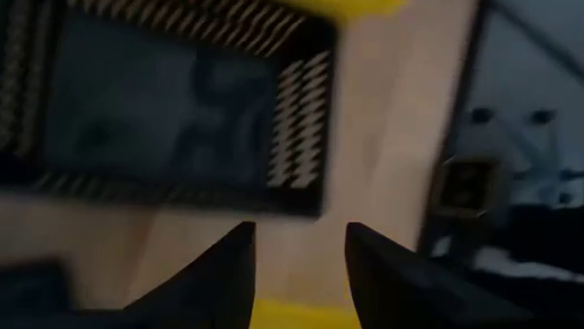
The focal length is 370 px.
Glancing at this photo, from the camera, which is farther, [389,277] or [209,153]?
[209,153]

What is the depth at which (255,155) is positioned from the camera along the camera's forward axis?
242mm

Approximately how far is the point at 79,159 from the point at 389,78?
0.741ft

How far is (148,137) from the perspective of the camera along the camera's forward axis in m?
0.212

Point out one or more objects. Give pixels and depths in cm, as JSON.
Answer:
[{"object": "black basket", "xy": [156, 94], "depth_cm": 21.6}]

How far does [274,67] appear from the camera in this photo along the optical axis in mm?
253

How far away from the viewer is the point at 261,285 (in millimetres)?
240

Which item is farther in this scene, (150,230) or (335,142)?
(335,142)

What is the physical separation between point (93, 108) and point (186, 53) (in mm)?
64

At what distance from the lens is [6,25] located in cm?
15.2

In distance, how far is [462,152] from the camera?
11.71 inches

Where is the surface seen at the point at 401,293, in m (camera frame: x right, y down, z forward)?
(0.021, 0.025, 0.072)

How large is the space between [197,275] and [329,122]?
0.498ft

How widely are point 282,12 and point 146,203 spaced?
13.5 centimetres

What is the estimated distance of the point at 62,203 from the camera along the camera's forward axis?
0.189 m

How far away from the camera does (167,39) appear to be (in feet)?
0.723

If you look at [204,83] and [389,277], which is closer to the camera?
[389,277]

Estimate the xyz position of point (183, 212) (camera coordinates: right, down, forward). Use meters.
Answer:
(-0.065, 0.029, 0.219)
